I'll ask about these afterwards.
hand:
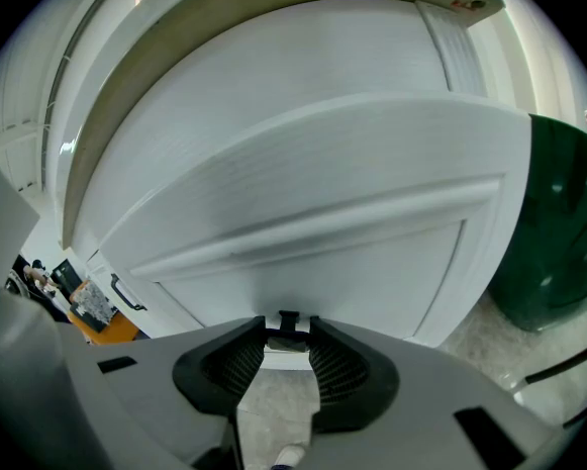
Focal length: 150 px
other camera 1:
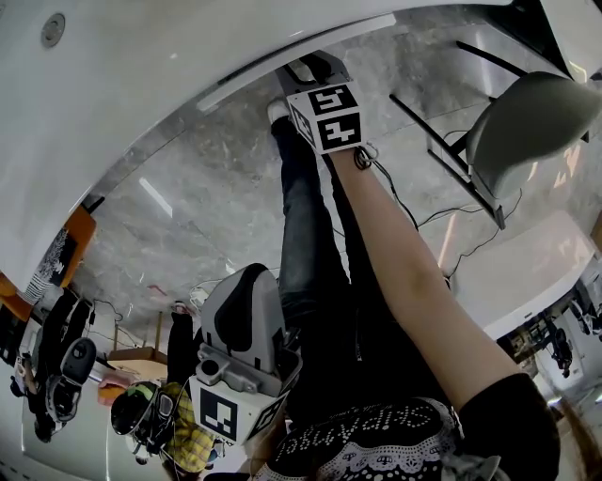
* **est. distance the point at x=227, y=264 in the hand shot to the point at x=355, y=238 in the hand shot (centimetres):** 7.5
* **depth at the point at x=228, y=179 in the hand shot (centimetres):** 6.0
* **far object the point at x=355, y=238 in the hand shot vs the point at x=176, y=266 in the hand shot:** point at x=176, y=266 in the hand shot
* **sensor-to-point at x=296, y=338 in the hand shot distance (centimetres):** 9.1
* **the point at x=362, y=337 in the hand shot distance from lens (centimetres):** 6.9
